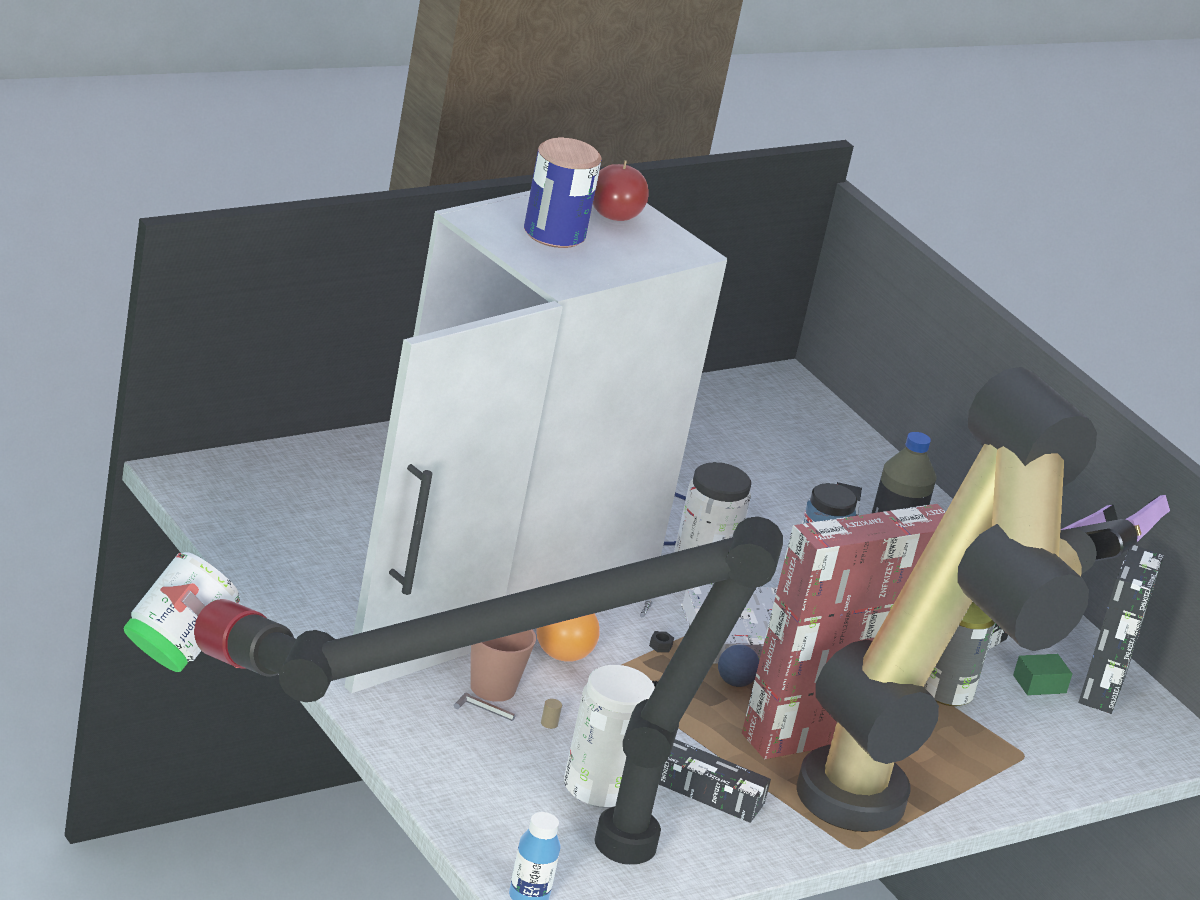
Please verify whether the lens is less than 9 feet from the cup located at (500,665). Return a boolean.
false
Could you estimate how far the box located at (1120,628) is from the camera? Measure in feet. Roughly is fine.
13 feet
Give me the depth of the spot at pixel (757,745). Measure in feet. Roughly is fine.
13 feet
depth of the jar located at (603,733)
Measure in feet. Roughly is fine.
12 feet
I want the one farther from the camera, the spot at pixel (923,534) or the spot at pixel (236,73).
the spot at pixel (236,73)
